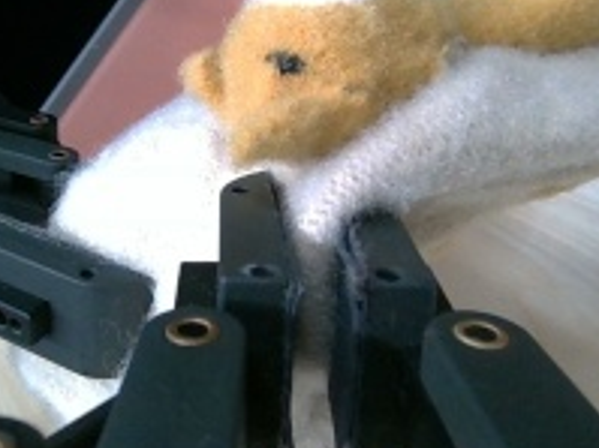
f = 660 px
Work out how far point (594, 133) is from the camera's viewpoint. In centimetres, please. 10.0 cm
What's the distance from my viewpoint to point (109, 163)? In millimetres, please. 137 mm
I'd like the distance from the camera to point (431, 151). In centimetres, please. 9.6 cm
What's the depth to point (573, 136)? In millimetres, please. 99 mm
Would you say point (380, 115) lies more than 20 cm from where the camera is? No
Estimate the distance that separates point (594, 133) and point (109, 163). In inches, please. 3.6 in
